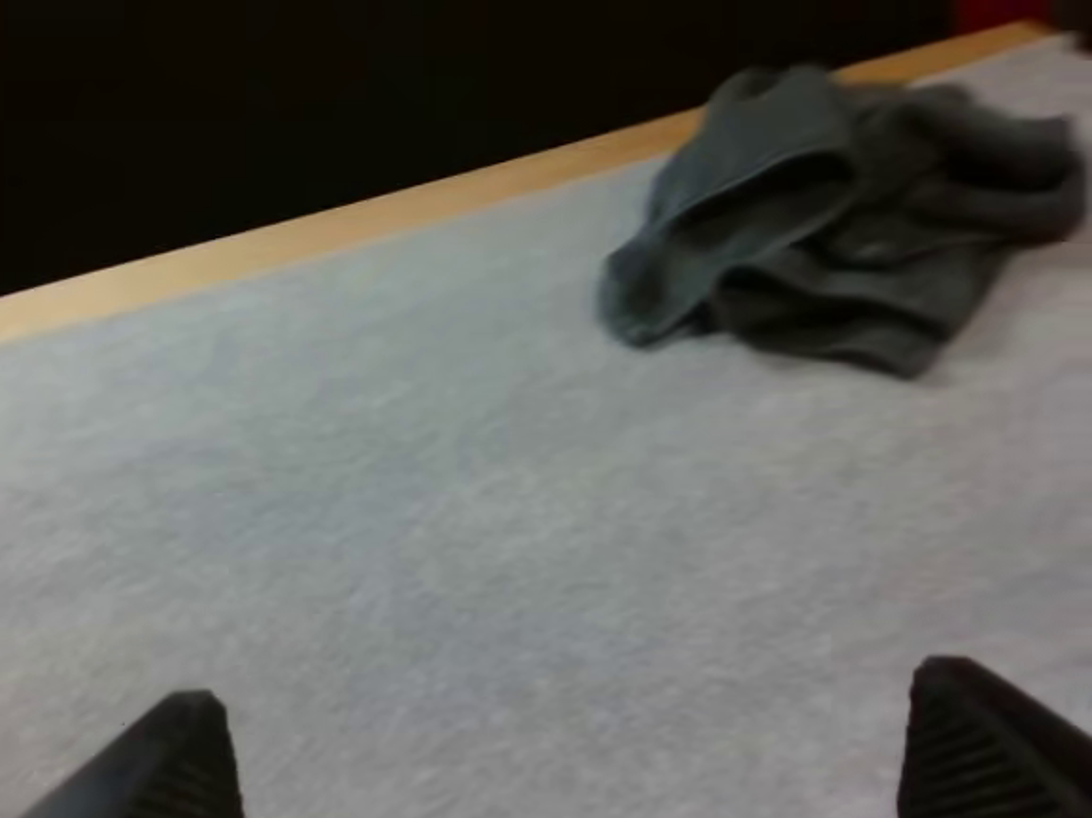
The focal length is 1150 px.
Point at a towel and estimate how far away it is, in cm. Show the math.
Position in the image: (845, 208)
Edges: (647, 198), (1053, 242)
Size in pixels = sqrt((1053 - 647)^2 + (242 - 198)^2) = 408 px
True size ≈ 21.7 cm
Depth = focal length * true size / size in pixels = 1150 * 21.7 / 408 = 61.2 cm
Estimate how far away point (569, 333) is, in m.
0.597
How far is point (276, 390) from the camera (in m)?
0.582
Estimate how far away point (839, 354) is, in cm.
56.1
